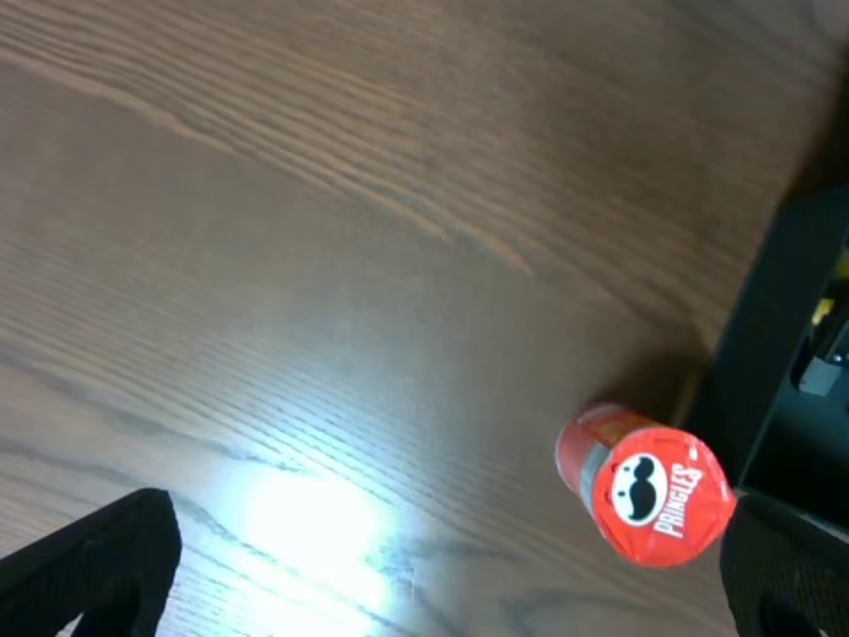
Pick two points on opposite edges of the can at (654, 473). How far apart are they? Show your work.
True size ≈ 6.6 cm
Opposite edges: (593, 516), (701, 441)
Size in pixels = √((701 - 593)² + (516 - 441)²) = 131 px
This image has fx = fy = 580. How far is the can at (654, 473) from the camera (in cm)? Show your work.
Depth = focal length · true size / size in pixels = 580 · 6.6 / 131 = 29.2 cm
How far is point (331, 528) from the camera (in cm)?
39.0
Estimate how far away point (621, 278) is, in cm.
38.9
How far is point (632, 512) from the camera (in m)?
0.29
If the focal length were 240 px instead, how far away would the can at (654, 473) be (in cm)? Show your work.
Depth = focal length · true size / size in pixels = 240 · 6.6 / 131 = 12.1 cm
